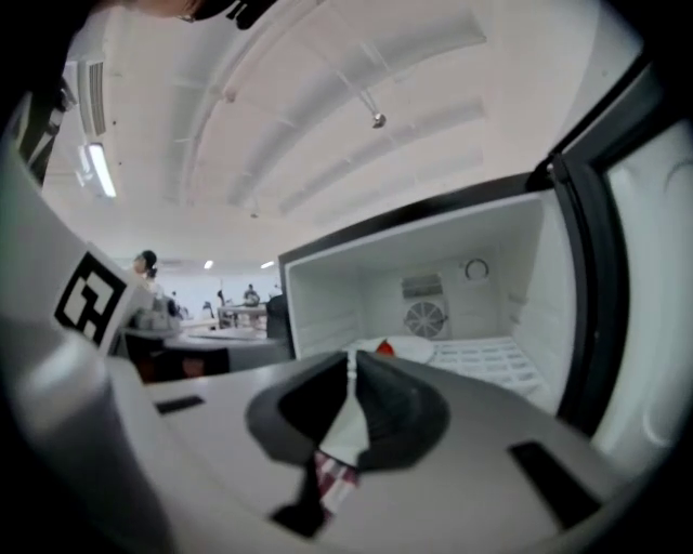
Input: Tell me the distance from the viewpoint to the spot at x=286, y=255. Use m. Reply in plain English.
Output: About 0.28 metres from the camera.
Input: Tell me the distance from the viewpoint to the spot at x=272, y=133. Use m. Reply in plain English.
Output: About 1.79 metres from the camera.
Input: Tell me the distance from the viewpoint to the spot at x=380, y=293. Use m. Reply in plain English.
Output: About 0.40 metres from the camera.
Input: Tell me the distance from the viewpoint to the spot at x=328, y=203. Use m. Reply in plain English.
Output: About 3.53 metres from the camera.
